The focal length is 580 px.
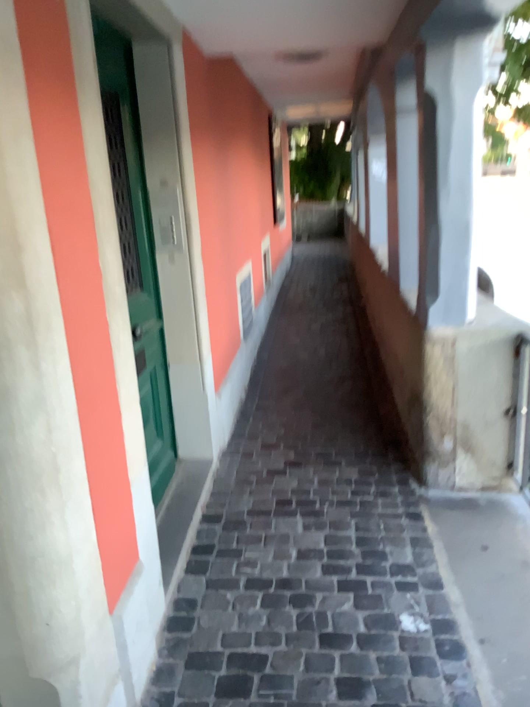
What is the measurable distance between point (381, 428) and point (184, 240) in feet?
5.14

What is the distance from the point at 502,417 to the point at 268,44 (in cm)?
218

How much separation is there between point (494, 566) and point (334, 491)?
30.3 inches

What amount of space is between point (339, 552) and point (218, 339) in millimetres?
1587

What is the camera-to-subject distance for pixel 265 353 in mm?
4824

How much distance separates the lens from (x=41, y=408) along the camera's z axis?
3.89 feet

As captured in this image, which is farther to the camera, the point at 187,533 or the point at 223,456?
the point at 223,456

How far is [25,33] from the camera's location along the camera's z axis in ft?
3.94

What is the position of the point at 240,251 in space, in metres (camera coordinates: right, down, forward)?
(-0.17, -0.68, 4.22)

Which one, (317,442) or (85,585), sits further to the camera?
(317,442)

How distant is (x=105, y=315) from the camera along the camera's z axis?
61.8 inches

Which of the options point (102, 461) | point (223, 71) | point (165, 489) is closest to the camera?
point (102, 461)

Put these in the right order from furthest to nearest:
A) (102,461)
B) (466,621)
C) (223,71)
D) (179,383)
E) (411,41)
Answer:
1. (223,71)
2. (179,383)
3. (411,41)
4. (466,621)
5. (102,461)

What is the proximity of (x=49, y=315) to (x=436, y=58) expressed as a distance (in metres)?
1.78

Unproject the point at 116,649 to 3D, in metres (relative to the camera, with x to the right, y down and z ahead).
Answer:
(-0.38, 0.79, 1.52)

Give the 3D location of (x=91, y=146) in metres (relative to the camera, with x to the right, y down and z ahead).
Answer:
(-0.44, -0.51, 1.48)

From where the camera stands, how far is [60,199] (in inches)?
50.8

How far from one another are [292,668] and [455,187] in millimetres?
1809

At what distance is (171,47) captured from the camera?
100 inches

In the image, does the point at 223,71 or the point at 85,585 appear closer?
the point at 85,585

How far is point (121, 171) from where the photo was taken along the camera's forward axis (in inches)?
83.9

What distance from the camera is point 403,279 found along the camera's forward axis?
3.25 meters

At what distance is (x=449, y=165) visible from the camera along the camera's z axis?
2295mm
